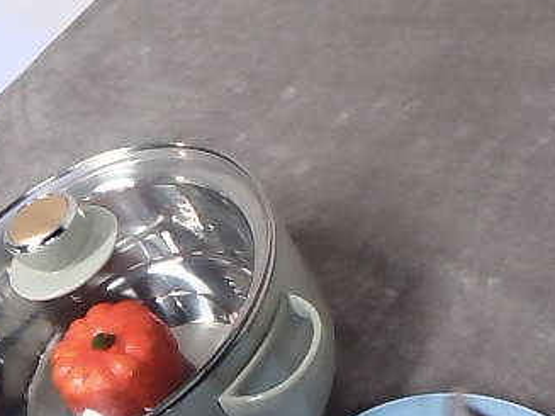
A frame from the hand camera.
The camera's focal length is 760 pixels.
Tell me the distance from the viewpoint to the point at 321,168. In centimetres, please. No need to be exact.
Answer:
66 cm
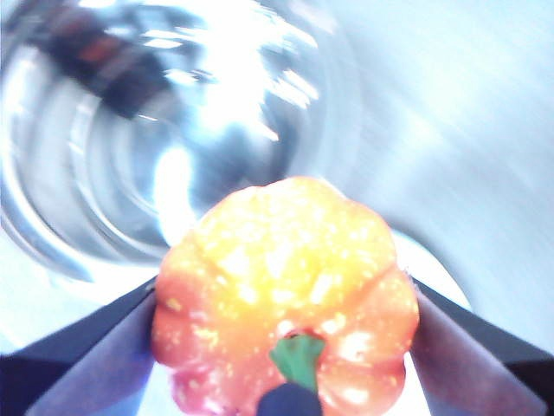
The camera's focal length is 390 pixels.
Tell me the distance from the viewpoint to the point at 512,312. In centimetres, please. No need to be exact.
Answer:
36 cm
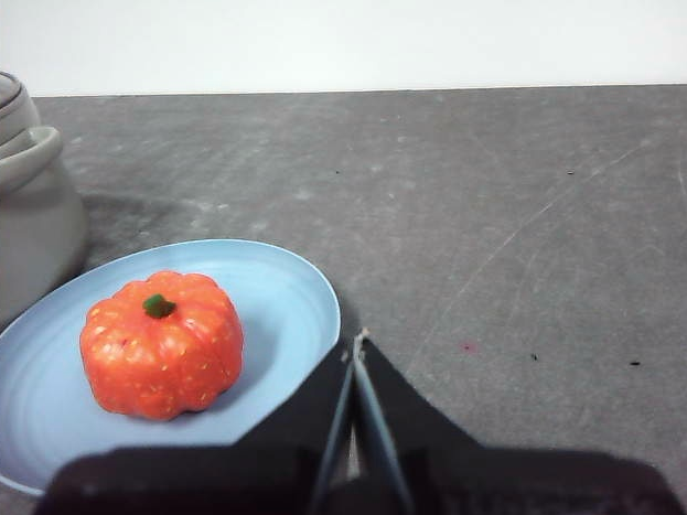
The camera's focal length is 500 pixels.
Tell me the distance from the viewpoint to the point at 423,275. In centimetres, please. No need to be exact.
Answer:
35 cm
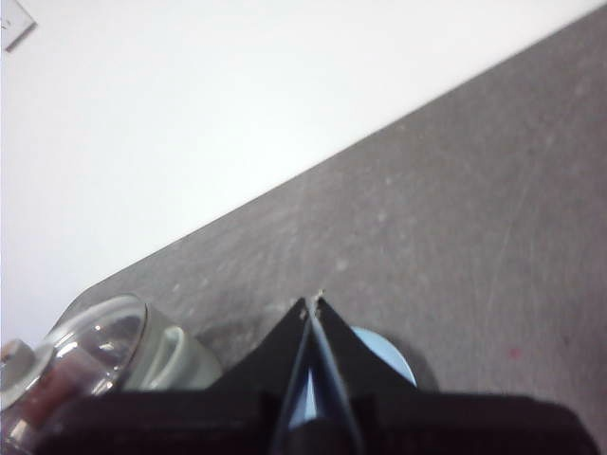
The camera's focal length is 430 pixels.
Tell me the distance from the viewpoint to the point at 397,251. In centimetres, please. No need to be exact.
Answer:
49 cm
